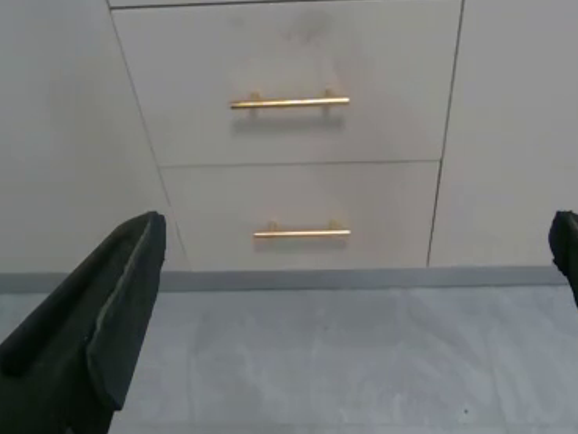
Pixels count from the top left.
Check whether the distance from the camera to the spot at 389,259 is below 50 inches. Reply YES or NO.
YES
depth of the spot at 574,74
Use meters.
0.614 meters
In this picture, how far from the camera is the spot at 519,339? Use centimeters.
78.9 centimeters
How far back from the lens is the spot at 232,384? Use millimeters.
794 millimeters
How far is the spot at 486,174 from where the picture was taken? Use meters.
0.727 meters
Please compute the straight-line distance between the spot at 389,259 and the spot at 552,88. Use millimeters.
365 millimeters
